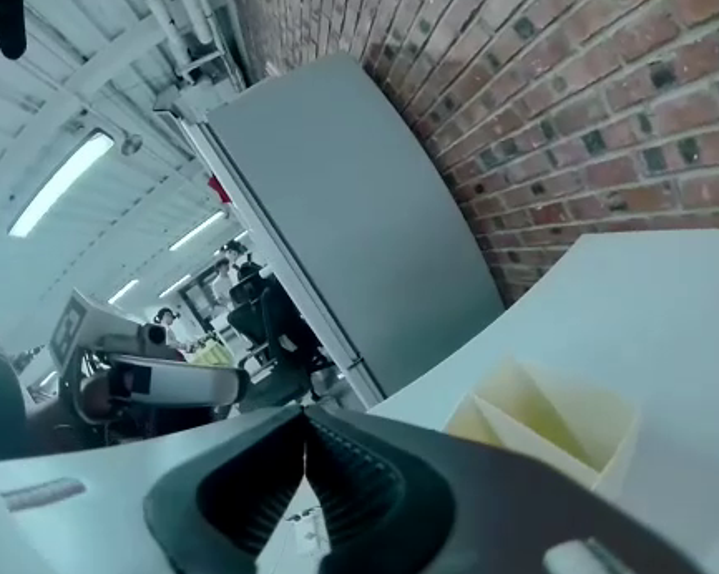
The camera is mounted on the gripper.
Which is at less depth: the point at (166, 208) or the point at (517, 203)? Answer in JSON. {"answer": "point at (517, 203)"}
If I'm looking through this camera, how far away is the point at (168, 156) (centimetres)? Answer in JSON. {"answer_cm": 207.6}
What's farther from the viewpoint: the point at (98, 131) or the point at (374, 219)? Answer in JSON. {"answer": "point at (98, 131)"}
